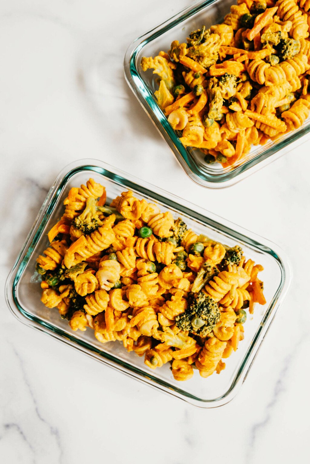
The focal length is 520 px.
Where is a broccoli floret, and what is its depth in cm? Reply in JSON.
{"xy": [199, 315], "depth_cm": 37.6}
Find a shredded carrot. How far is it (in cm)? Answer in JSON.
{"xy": [267, 120], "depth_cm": 38.9}
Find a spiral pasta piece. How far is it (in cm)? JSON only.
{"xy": [92, 243], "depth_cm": 37.5}
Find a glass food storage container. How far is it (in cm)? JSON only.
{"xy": [115, 349], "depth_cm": 42.1}
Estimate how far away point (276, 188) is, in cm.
45.6
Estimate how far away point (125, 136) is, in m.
0.444
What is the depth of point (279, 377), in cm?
47.0
